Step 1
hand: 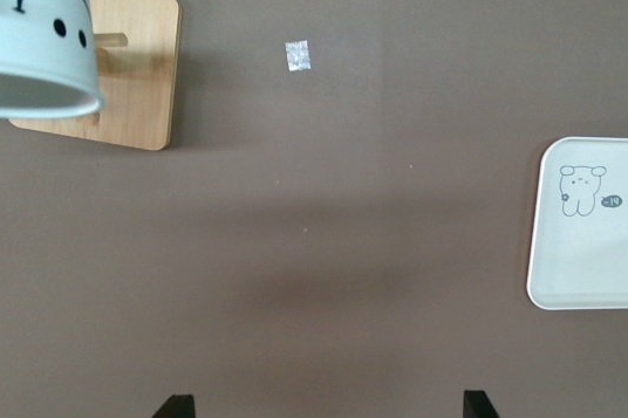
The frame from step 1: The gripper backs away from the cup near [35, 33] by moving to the right.
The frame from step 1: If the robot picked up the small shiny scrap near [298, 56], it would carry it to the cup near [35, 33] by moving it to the left in the frame.
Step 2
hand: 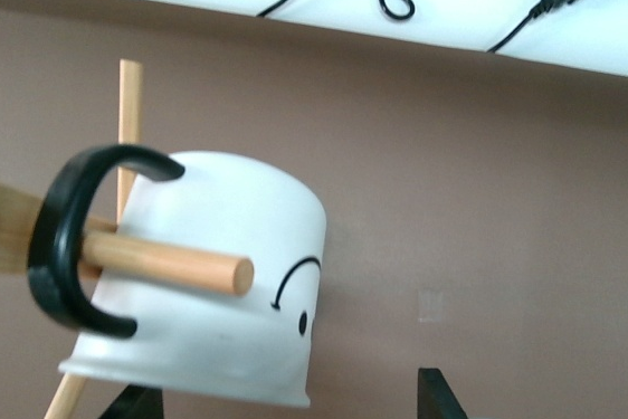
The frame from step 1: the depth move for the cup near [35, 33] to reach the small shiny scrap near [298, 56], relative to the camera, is farther
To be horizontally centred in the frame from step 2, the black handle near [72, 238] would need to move right.
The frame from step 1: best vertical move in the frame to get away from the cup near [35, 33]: down
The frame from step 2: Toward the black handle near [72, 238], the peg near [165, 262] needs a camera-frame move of 0.027m to the left, 0.006m up and 0.005m forward.
